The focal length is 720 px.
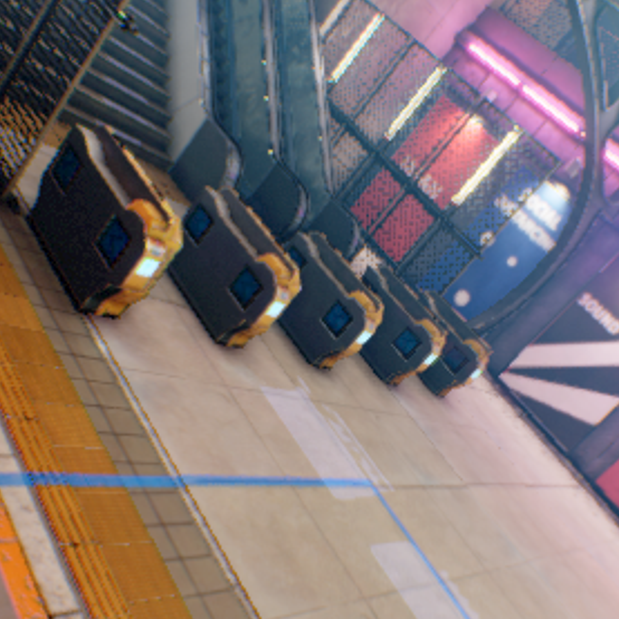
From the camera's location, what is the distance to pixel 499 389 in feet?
58.3

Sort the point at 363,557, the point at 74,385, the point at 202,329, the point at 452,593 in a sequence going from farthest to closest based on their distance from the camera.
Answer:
1. the point at 202,329
2. the point at 452,593
3. the point at 363,557
4. the point at 74,385

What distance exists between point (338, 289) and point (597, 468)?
29.9 feet

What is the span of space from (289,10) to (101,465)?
49.9ft

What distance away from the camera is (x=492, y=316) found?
1655 cm

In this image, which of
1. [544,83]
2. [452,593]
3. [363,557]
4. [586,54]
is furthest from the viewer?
[544,83]

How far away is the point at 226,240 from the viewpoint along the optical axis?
31.4ft

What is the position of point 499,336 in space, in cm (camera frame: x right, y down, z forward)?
(502, 75, 1825)

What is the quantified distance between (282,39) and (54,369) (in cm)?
1382

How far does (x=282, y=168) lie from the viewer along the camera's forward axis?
14.8 metres

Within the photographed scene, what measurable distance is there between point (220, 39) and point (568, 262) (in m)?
9.65

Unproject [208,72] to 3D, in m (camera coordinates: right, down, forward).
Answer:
(-1.78, -4.34, 14.10)

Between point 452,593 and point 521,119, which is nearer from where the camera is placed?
point 452,593

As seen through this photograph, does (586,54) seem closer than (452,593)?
No

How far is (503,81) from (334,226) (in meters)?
7.38

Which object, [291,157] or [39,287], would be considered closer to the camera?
[39,287]

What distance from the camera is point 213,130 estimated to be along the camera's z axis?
13276 mm

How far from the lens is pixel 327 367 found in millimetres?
11109

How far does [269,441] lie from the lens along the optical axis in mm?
8135

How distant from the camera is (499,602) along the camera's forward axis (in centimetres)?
858

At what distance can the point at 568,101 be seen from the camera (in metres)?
18.5

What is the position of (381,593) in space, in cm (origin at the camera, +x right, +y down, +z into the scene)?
(75, 293, 706)

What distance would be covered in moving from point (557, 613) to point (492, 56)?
1541 cm
